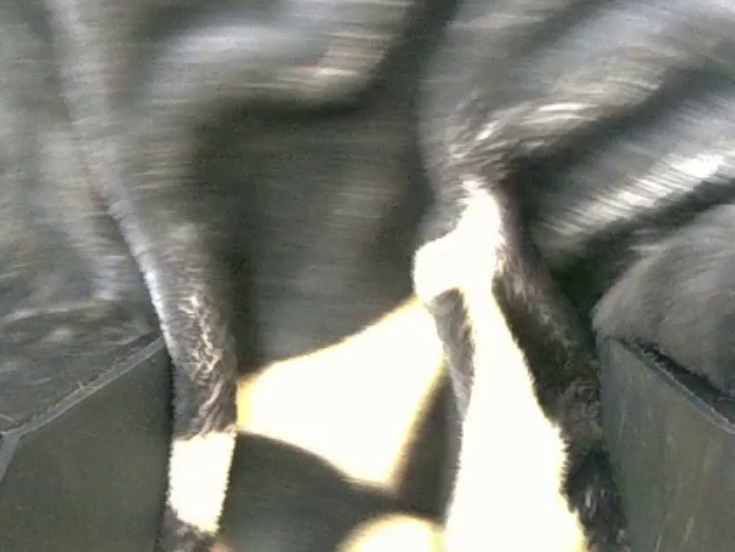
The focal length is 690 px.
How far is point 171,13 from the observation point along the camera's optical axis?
0.134m

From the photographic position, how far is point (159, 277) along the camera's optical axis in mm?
137

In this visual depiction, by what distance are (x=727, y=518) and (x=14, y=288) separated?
0.150 meters

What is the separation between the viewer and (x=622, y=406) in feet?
0.412

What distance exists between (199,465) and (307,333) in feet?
0.108

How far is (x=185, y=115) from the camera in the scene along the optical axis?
0.436 ft

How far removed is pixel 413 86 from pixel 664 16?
47 mm

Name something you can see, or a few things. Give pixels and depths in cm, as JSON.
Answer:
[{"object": "pillowcase", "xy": [375, 101], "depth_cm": 13.2}]

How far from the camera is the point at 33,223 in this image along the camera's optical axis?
0.526ft

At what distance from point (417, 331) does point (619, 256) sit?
0.043 m

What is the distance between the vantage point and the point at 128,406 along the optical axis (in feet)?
0.385

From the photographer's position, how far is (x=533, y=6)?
12.3 centimetres

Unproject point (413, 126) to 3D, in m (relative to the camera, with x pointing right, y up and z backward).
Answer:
(0.009, 0.030, -0.134)

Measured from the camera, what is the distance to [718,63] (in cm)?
11.4

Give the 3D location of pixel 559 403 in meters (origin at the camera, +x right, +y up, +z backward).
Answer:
(0.038, -0.025, -0.132)
